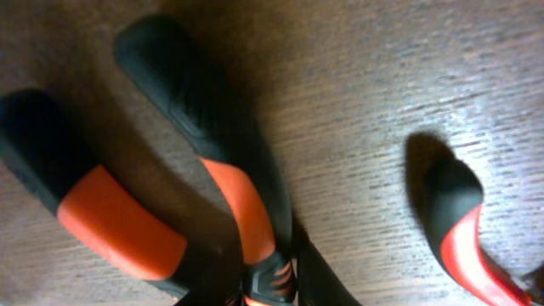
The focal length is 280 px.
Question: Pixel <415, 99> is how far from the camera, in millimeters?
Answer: 65 millimeters

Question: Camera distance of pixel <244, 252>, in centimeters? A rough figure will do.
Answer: 8 centimeters

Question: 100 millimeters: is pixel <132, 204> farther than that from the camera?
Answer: no

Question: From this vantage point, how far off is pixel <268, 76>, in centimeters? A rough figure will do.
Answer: 6 centimeters

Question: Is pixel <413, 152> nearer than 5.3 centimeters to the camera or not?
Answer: no

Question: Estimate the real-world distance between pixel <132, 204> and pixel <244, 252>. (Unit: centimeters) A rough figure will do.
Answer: 4 centimeters

